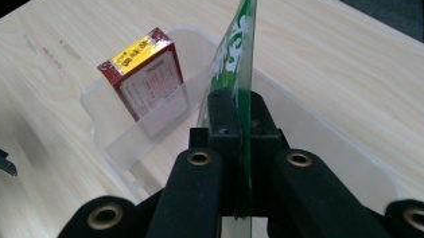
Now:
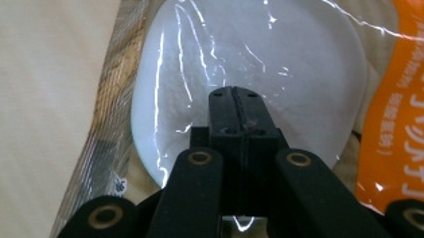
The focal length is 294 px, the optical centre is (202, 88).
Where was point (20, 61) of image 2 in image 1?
out of view
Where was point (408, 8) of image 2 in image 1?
out of view
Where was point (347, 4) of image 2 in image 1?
out of view
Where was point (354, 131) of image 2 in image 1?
out of view
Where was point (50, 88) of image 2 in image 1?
out of view
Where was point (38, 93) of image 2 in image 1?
out of view
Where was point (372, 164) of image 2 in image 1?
out of view
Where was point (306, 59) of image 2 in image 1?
out of view
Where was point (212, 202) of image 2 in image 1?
on the gripper
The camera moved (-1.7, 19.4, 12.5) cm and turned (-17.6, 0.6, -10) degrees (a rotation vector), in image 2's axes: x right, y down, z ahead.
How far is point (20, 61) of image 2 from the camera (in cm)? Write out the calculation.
In image 1: out of view, so can't triangulate
Depth ≈ 14.2 cm
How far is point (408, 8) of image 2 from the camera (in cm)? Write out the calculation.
In image 1: out of view, so can't triangulate
Depth ≈ 13.5 cm
